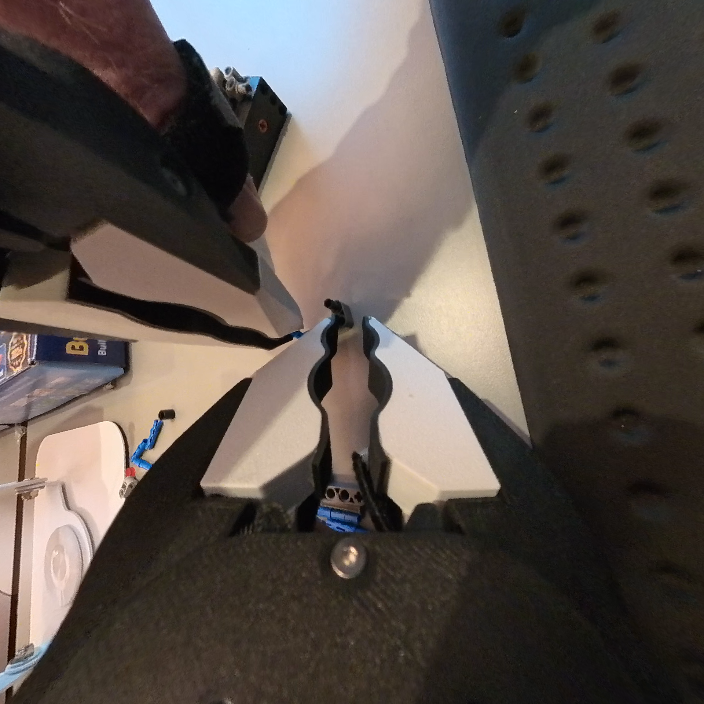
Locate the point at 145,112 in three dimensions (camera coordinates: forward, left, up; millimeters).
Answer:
(63, 44, 51)

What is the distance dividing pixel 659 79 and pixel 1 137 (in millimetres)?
164

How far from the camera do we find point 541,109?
0.355 ft

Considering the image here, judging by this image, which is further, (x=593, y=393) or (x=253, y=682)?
(x=593, y=393)

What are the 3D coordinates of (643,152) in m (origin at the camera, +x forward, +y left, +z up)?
(0.093, -0.092, 0.063)

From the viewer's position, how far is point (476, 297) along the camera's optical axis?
13.1cm

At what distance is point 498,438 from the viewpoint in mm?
75

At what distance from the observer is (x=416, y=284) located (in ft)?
0.474

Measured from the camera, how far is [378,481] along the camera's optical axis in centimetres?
7.6

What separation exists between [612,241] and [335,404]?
130mm

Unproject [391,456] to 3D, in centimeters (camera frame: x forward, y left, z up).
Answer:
(7.0, -0.9, -2.5)

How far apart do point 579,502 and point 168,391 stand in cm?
25.1

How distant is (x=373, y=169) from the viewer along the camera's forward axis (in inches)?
6.37

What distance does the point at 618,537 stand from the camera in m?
0.089

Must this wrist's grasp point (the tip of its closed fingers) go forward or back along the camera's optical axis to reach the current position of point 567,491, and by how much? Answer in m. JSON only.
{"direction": "back", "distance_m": 0.053}

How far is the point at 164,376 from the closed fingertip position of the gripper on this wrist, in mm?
169

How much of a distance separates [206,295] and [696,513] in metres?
0.151

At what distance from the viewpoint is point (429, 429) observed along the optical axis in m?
0.077

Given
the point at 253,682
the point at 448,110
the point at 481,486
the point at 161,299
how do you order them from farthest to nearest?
the point at 448,110, the point at 161,299, the point at 481,486, the point at 253,682

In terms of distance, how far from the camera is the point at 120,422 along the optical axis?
0.252 m

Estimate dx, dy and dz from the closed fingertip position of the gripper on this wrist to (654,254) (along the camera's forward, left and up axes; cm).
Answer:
(-6.2, -9.2, 1.4)

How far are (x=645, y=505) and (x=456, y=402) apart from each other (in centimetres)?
6.3

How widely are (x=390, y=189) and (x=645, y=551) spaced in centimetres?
17.2

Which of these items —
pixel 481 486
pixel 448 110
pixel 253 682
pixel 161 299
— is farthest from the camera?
pixel 448 110

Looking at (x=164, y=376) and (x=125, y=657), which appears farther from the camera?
(x=164, y=376)

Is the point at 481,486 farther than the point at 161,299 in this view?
No

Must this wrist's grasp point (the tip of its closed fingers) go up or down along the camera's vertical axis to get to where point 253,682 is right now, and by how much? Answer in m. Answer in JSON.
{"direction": "down", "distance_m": 0.057}
